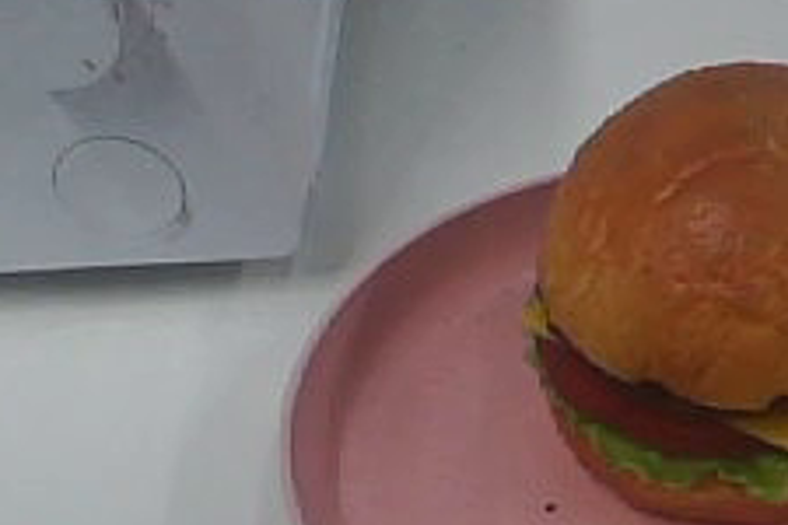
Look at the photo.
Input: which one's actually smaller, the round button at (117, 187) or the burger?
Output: round button
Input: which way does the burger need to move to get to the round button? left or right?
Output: left
